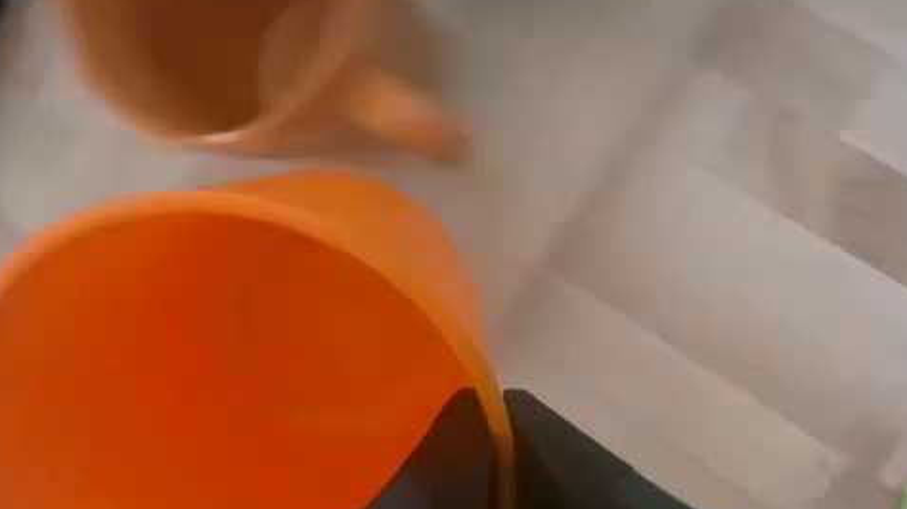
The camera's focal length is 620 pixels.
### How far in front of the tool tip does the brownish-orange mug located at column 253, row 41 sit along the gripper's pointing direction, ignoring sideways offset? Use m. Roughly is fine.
0.17

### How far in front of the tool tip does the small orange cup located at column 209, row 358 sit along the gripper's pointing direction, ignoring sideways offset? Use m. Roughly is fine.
0.04

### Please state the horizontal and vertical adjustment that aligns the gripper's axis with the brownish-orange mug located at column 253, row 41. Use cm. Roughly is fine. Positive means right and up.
[-8, 7]

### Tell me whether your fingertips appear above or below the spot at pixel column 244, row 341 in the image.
below

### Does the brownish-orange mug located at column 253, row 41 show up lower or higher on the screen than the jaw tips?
higher

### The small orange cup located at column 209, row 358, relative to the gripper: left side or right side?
left

